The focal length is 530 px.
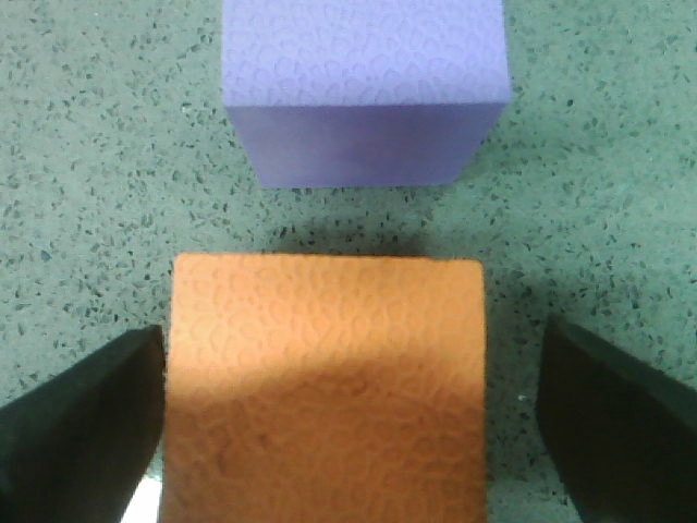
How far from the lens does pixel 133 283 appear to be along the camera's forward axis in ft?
0.536

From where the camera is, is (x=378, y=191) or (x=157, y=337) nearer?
(x=157, y=337)

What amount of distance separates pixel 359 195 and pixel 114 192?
0.077m

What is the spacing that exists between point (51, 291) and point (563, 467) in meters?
0.147

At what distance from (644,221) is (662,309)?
0.090ft

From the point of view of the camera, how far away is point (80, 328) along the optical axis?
0.527 ft

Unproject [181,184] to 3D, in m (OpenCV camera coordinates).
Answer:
(-0.053, -0.017, 0.170)

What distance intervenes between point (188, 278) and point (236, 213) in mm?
66

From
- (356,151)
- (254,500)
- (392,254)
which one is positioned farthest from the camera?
(392,254)

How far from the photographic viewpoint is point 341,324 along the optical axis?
0.103 metres

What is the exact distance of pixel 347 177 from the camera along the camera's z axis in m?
0.159

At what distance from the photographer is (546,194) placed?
170mm

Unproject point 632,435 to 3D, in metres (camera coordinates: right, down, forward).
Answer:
(0.040, 0.028, 0.077)

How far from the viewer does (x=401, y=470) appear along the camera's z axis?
97mm

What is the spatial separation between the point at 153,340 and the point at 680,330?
0.150m

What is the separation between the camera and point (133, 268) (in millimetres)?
164

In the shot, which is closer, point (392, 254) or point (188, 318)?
point (188, 318)

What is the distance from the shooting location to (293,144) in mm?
133

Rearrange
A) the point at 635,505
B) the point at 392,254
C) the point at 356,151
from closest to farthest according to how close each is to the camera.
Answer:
the point at 635,505, the point at 356,151, the point at 392,254

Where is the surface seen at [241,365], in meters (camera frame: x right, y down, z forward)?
(-0.020, 0.024, 0.101)

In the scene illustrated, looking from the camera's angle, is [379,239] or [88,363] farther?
[379,239]

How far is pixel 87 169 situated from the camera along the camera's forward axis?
0.171 m

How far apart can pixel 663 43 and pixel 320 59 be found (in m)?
0.134
